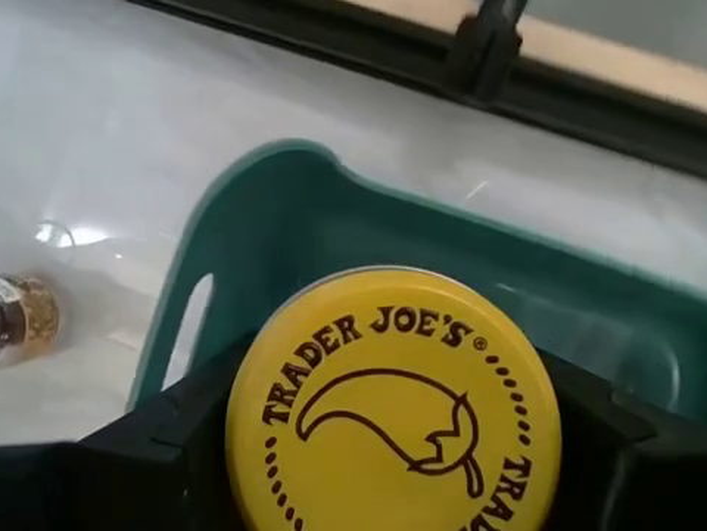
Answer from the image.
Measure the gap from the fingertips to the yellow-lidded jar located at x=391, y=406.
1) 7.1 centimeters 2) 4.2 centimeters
2
